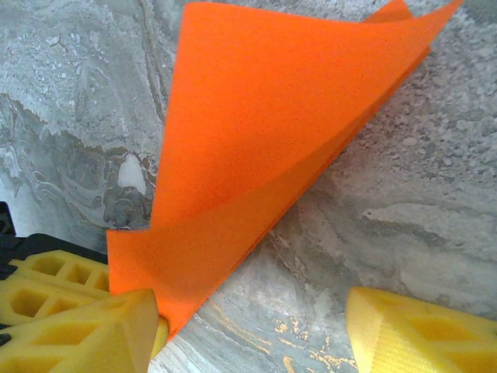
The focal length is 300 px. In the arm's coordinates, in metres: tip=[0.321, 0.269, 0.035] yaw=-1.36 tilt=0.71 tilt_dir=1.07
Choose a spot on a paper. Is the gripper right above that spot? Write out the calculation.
Paper: at (256, 155)
Where the gripper would land: (279, 285)
Offset right in the picture ≈ -0.004 m
Offset up in the picture ≈ 0.046 m
Picture right, in the arm's axes = (cos(yaw), sin(yaw)) = (cos(-1.36), sin(-1.36)) = (0.209, -0.978)
Picture up, in the arm's axes = (-sin(yaw), cos(yaw)) = (0.978, 0.209)
Move = offset right × picture right + offset up × picture up = -0.004 × (0.209, -0.978) + 0.046 × (0.978, 0.209) = (0.044, 0.014) m
New position = tip + move = (0.321, 0.269) + (0.044, 0.014) = (0.365, 0.283) m
Distance to move = √(0.044² + 0.014²) = 0.046 m
Lined up (within 0.02 m)? 0.046 ≥ 0.02, so no
